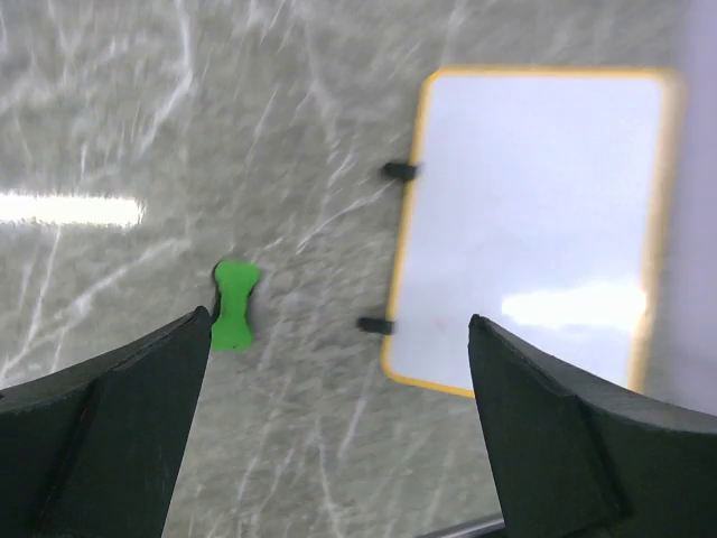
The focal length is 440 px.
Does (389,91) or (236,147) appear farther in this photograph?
(389,91)

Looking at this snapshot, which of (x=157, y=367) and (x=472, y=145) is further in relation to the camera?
(x=472, y=145)

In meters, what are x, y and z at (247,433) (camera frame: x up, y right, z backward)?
(-0.143, -0.097, -0.387)

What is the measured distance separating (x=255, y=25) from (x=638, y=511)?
0.422 m

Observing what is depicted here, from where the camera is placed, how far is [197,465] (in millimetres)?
372

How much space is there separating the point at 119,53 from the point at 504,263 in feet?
1.183

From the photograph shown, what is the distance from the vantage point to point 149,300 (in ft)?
1.157

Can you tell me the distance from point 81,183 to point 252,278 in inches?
5.80

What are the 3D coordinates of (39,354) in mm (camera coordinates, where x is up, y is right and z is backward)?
(-62, -237, -324)

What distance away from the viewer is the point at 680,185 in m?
0.632

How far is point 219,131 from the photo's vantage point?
14.54 inches

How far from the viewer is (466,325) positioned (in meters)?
0.395

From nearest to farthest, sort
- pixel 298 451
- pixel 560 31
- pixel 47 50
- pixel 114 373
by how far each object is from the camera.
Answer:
pixel 114 373 < pixel 47 50 < pixel 298 451 < pixel 560 31

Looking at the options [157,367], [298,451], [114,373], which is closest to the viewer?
[114,373]

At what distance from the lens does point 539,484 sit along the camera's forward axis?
0.315 ft

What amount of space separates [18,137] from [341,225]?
0.845 feet

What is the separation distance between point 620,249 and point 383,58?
0.914 ft

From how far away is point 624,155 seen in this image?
0.369m

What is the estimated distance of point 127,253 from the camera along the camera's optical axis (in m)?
0.345

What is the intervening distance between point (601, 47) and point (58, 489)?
67.2 cm

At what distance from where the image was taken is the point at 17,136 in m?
0.314

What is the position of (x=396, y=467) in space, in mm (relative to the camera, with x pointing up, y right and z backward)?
(-201, 40, -449)

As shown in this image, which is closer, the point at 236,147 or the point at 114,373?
the point at 114,373
